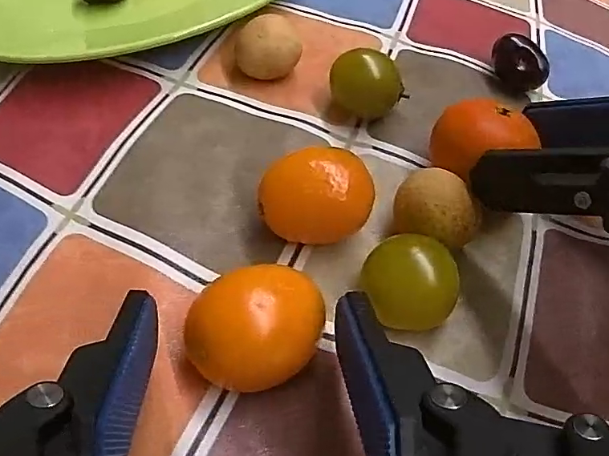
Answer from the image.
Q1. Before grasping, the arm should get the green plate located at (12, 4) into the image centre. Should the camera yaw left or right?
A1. left

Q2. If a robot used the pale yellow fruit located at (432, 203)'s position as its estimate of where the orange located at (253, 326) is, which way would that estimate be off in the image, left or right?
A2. right

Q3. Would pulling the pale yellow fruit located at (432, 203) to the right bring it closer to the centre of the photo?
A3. no

